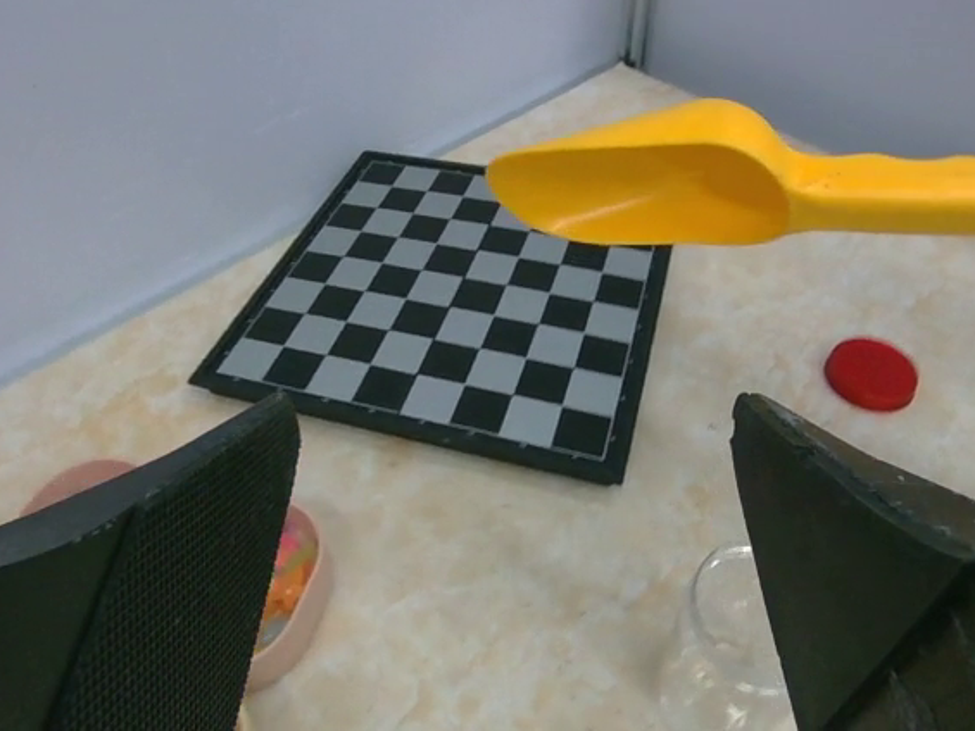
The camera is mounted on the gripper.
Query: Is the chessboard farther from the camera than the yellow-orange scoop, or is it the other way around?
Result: The chessboard.
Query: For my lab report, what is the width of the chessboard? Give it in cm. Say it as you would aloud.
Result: Thirty-one centimetres.
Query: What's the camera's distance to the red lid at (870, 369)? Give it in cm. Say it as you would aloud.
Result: Fifty-five centimetres.
